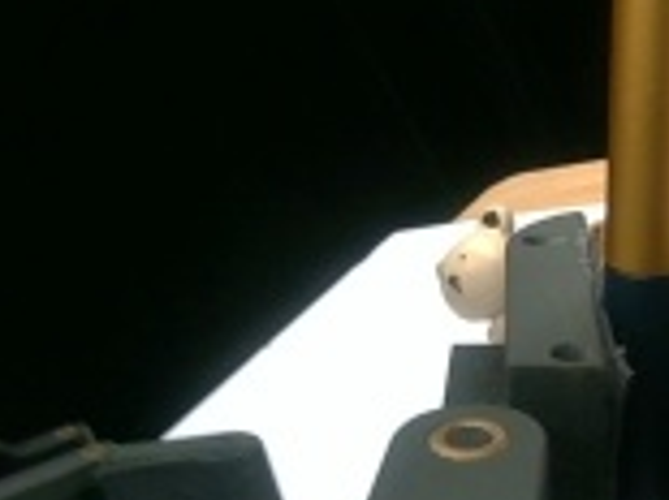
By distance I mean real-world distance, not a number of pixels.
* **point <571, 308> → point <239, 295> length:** 4.0 ft
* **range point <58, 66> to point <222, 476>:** 3.5 ft
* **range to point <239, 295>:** 4.3 ft
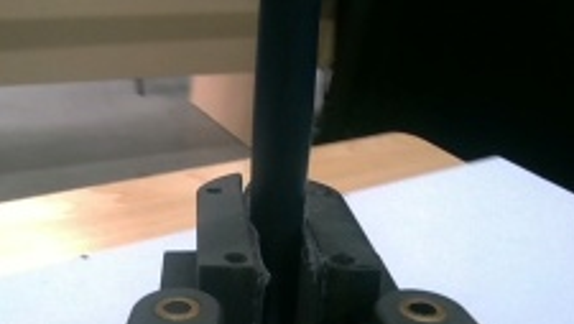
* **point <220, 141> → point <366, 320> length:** 6.6 ft
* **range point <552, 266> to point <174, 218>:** 0.8 ft
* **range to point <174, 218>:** 1.2 ft
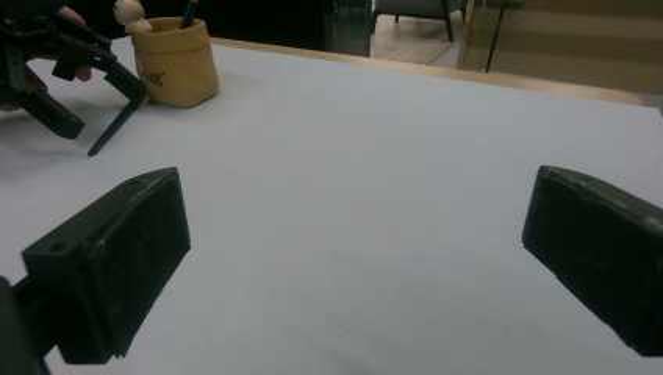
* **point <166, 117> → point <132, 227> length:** 1.1 ft
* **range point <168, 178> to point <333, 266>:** 0.4 ft
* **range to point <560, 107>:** 1.1 ft
